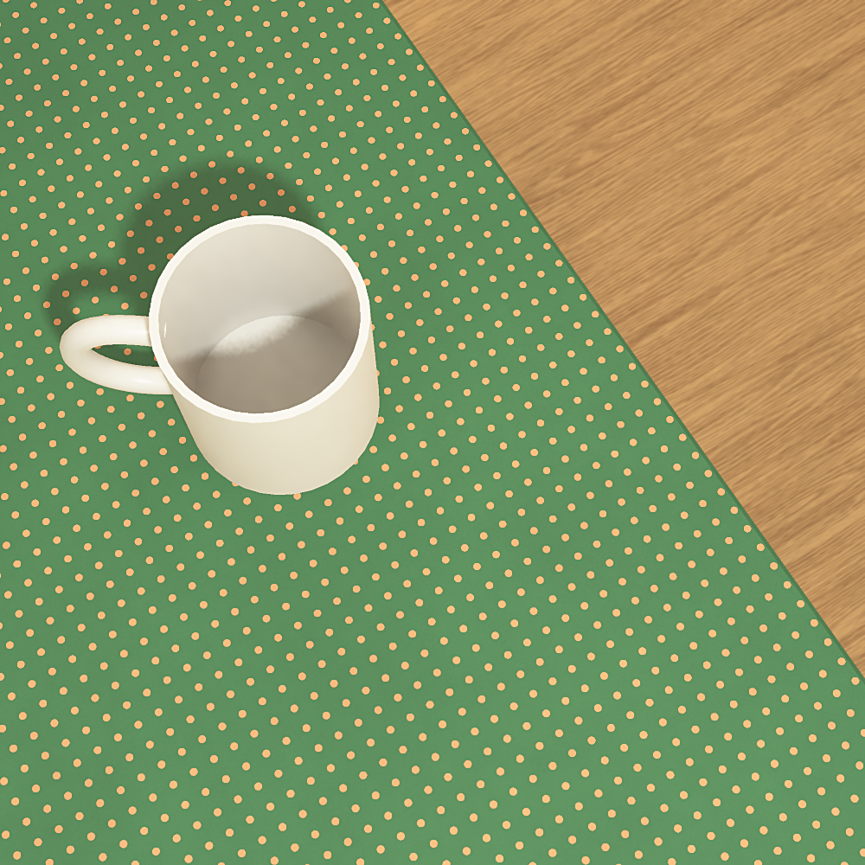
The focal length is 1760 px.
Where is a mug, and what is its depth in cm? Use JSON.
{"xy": [253, 352], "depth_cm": 65.7}
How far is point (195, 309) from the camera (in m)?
0.616
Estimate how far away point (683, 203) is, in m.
1.532
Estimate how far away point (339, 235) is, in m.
0.675
